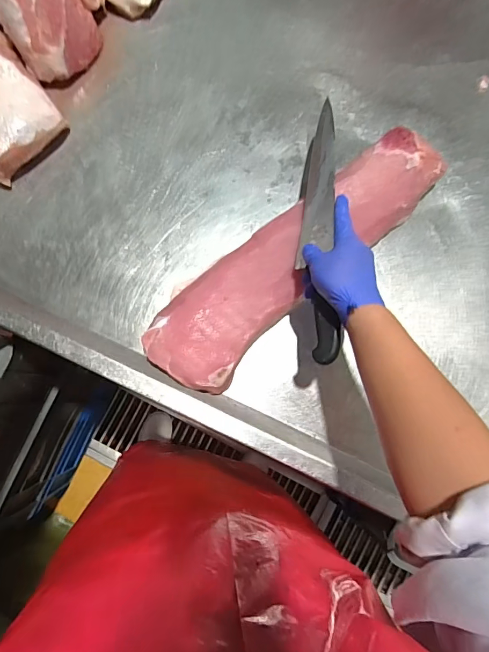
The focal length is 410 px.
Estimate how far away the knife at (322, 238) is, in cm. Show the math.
Edges: (324, 100), (333, 362)
True span across the line of sight ≈ 33.2 cm
Apparent span = √((333 − 324)² + (362 − 100)²) = 262 px
Depth = focal length × true span / apparent span = 410 × 33.2 / 262 = 52.0 cm
